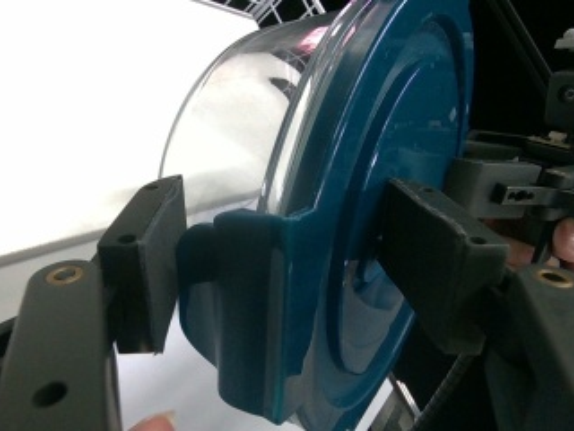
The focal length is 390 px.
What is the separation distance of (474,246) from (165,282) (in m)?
0.065

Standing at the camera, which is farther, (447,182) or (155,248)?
(447,182)

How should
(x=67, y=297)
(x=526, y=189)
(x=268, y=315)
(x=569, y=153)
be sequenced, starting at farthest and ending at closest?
1. (x=569, y=153)
2. (x=526, y=189)
3. (x=268, y=315)
4. (x=67, y=297)

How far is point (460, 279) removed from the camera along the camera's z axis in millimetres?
81

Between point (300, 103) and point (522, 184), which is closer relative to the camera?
point (300, 103)

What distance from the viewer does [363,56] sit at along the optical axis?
0.089m

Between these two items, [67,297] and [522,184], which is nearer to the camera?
[67,297]

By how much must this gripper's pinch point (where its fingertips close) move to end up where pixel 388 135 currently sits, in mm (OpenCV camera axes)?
(31, -18, 3)

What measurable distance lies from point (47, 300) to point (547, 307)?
8.3 cm

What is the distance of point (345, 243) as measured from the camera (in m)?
0.099

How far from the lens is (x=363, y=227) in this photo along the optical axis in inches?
4.19

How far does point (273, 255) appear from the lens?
0.083m

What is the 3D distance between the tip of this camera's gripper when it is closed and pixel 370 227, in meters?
0.028

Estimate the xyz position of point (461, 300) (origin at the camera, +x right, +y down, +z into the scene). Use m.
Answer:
(0.036, 0.018, 0.083)

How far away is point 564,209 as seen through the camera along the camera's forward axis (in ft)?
0.572

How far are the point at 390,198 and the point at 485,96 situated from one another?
1196mm

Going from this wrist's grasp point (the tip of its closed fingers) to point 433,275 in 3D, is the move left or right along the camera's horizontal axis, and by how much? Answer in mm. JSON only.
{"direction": "right", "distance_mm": 35}

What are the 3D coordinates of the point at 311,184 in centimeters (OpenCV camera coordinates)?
(0.5, -0.7, 8.7)

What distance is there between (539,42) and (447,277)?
4.048 feet

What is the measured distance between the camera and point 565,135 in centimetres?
23.0

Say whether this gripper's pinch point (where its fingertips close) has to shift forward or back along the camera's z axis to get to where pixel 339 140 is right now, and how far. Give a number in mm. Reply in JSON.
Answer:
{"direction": "back", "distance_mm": 21}

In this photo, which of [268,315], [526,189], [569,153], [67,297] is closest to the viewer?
[67,297]

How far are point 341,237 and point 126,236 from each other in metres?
0.051

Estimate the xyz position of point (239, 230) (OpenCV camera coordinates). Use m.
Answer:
(-0.010, 0.003, 0.084)

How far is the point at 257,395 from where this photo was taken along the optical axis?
9.2 centimetres

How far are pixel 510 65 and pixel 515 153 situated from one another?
1.037m

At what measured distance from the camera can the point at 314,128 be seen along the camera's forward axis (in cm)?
8.8
